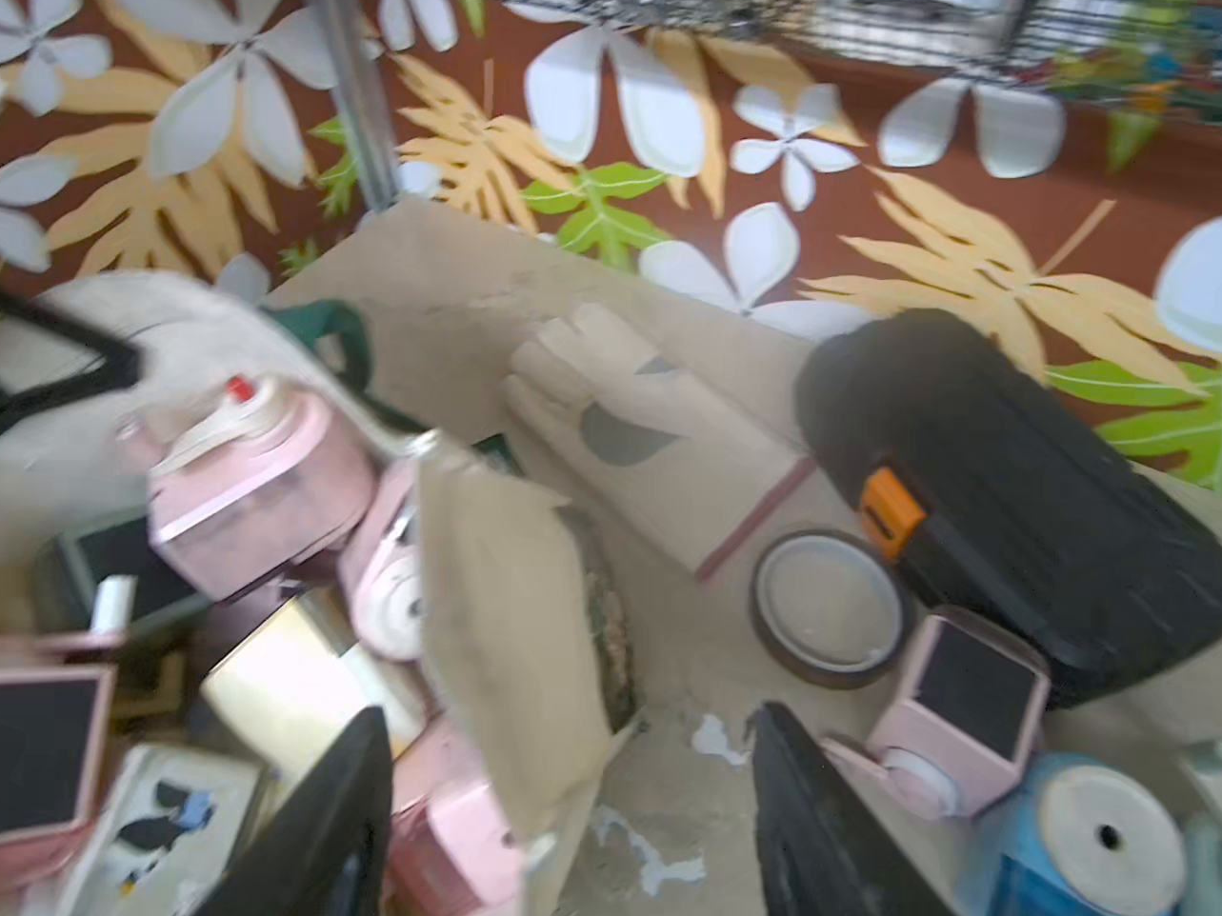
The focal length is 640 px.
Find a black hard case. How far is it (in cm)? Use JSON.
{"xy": [1024, 495], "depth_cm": 37.3}
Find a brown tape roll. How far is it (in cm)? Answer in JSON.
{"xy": [831, 605], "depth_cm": 40.7}
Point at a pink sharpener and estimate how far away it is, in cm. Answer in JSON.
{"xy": [955, 704], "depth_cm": 29.4}
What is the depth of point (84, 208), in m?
0.55
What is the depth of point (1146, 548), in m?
0.35
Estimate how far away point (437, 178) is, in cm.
76.7
